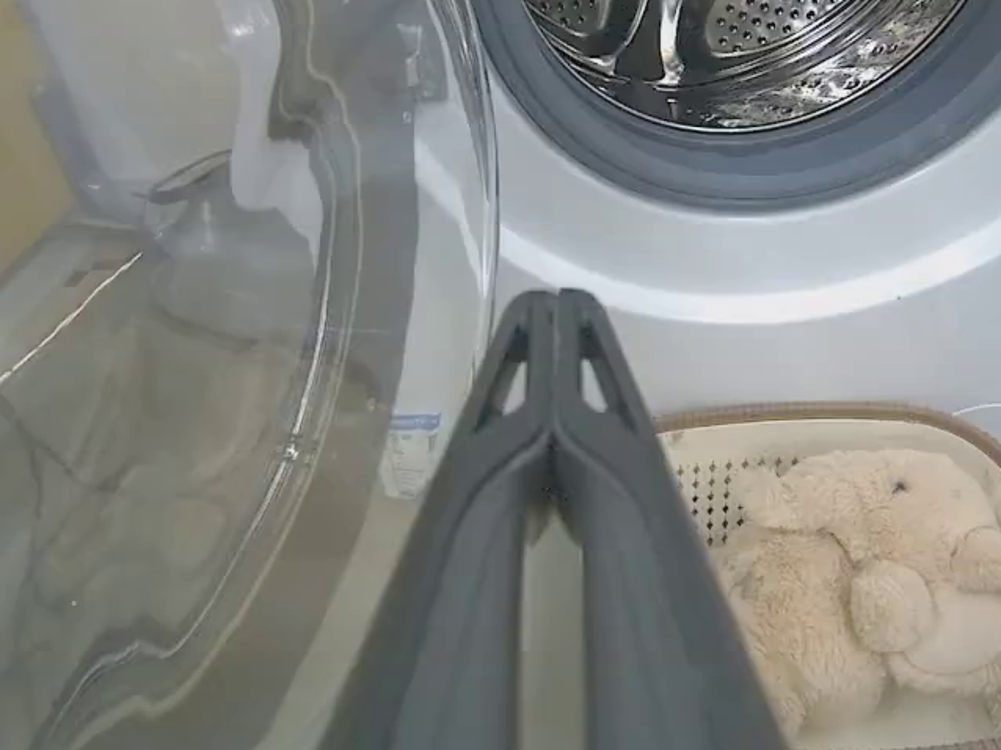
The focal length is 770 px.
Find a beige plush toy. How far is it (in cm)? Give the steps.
Location: (880, 582)
Endpoints: (861, 452), (913, 688)
Size in the image = √((913 − 861)² + (688 − 452)²) = 242 px
True size ≈ 15.0 cm
Distance from the camera = focal length × true size / size in the image = 770 × 15.0 / 242 = 47.7 cm
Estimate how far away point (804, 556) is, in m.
0.52
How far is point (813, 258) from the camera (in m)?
0.52
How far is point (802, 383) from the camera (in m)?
0.57
